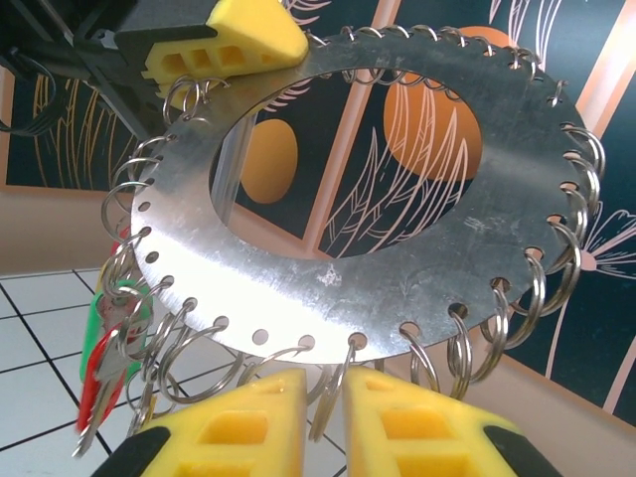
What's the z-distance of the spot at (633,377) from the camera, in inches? 18.7
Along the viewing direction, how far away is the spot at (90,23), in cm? 15.0
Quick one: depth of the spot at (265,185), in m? 0.838
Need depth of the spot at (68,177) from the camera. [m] 0.645
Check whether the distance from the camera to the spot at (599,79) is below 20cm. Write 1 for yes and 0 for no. 0
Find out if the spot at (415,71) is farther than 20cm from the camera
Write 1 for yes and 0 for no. 0
